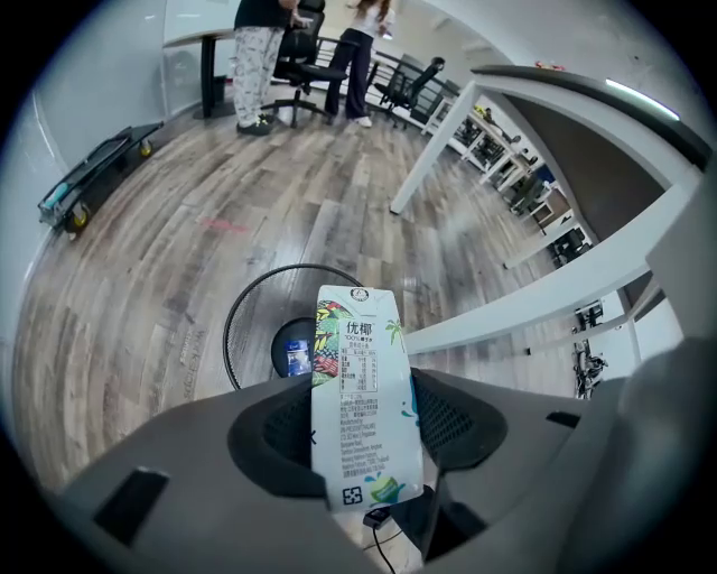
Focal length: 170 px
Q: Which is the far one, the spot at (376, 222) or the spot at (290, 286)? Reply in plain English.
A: Comparing the spot at (290, 286) and the spot at (376, 222), the more distant object is the spot at (376, 222).
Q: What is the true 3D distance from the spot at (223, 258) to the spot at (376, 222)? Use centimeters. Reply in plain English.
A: From the spot at (223, 258) to the spot at (376, 222) it is 65.0 cm.
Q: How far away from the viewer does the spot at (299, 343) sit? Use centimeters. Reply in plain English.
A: The distance between the lens and the spot at (299, 343) is 44.6 cm.
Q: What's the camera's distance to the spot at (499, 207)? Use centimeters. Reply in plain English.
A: The distance between the lens and the spot at (499, 207) is 193.3 cm.
